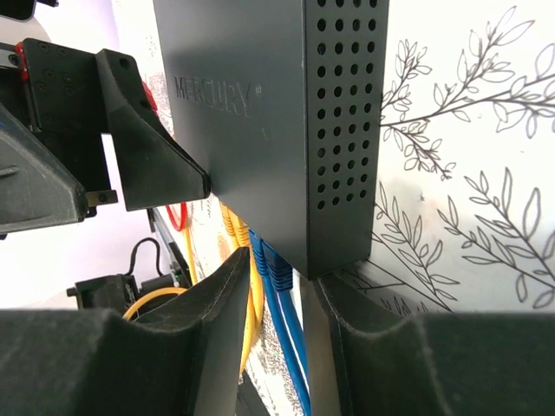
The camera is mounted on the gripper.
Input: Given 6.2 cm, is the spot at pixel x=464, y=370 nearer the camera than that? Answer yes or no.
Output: Yes.
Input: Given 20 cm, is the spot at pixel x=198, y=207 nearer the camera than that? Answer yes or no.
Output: No.
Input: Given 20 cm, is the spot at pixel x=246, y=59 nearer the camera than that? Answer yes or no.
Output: Yes.
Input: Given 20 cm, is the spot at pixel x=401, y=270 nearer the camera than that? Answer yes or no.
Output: Yes.
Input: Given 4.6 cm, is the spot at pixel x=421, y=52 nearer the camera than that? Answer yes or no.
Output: No.
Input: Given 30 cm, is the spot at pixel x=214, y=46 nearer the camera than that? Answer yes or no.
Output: Yes.
